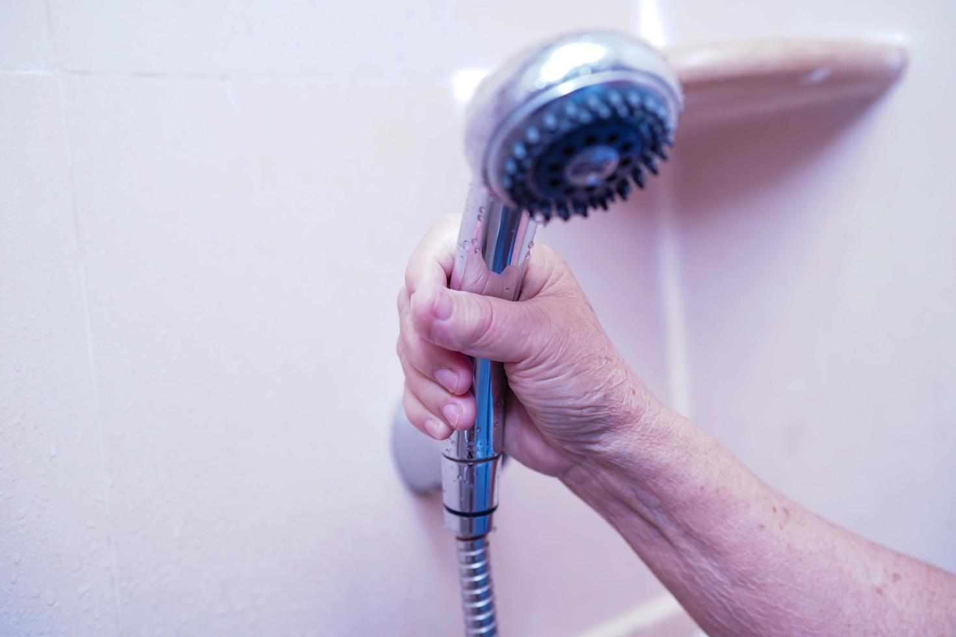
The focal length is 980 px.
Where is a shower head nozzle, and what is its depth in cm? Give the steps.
Pixel: (573, 123)
Opposite edges: (473, 167), (674, 77)
Apparent span = sqrt((674 - 473)^2 + (167 - 77)^2) = 220 px
Real span: about 6.8 cm
Depth = focal length * real span / apparent span = 980 * 6.8 / 220 = 30.3 cm
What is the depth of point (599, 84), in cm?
29.5
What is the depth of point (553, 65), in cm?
29.9
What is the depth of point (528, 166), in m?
0.303
